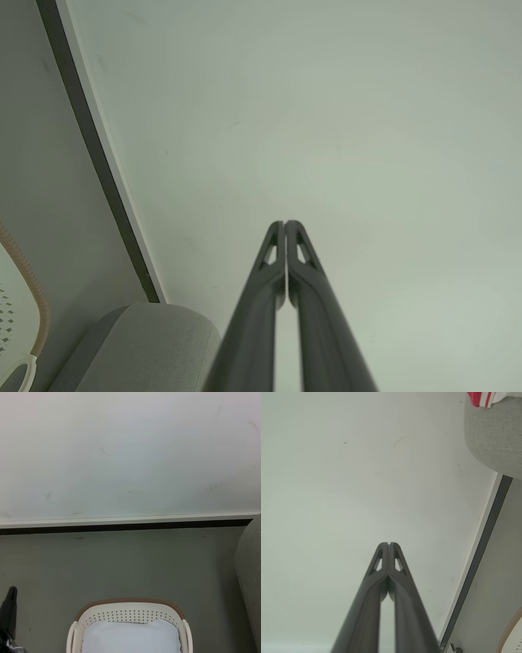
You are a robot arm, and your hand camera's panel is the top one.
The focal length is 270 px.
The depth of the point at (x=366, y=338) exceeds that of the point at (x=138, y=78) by 38 centimeters.
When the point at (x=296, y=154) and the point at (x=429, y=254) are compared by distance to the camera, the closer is the point at (x=296, y=154).
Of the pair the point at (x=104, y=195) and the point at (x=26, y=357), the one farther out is the point at (x=104, y=195).
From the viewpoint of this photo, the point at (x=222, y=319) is 100 centimeters away.
